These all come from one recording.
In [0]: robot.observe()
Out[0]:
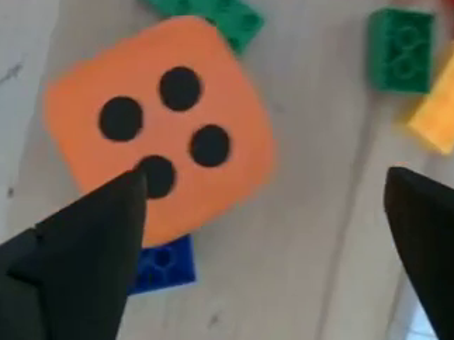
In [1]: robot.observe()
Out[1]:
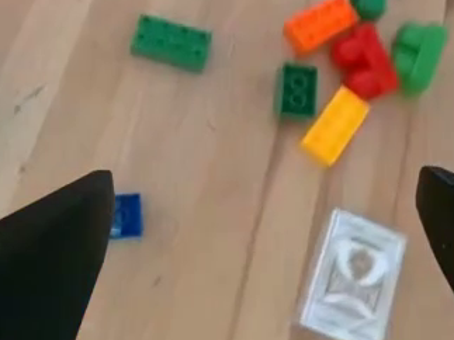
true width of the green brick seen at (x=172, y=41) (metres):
0.035
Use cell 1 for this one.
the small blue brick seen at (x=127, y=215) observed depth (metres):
0.334
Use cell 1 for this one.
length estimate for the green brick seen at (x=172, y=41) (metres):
0.063
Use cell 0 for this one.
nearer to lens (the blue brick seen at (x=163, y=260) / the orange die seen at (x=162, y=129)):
orange die
